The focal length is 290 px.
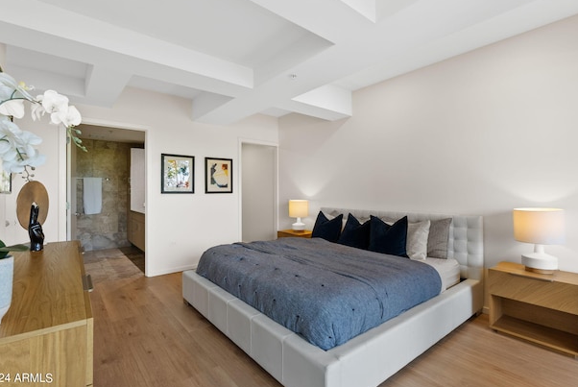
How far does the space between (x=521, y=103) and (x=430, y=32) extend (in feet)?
4.66

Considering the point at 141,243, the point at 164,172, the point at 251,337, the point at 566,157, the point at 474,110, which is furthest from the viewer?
the point at 141,243

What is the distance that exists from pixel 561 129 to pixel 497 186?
2.31 feet

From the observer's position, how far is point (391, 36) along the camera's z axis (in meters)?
2.19

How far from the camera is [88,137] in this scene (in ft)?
19.7

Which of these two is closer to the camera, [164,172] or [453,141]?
[453,141]

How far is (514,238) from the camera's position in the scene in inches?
111

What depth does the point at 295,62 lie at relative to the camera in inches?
106

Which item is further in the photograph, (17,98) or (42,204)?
(42,204)

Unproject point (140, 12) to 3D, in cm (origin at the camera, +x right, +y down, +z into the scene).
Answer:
(-118, -144, 228)

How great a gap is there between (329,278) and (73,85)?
375 cm

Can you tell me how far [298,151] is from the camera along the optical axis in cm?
535

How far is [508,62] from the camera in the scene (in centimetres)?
284

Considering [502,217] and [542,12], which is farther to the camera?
[502,217]

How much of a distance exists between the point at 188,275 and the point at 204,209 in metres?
1.90

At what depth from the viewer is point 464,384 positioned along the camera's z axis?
1925mm

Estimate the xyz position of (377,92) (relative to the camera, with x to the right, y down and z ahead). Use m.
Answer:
(1.25, -1.42, 4.01)

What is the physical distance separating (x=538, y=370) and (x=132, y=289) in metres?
4.20

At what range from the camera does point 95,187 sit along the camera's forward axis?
6209 millimetres

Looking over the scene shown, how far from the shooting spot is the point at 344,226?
4046 mm

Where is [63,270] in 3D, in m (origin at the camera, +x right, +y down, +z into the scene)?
(-1.15, 0.39, 1.47)

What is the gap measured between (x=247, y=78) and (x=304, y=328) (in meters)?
2.65

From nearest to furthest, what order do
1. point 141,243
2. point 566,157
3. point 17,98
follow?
1. point 17,98
2. point 566,157
3. point 141,243
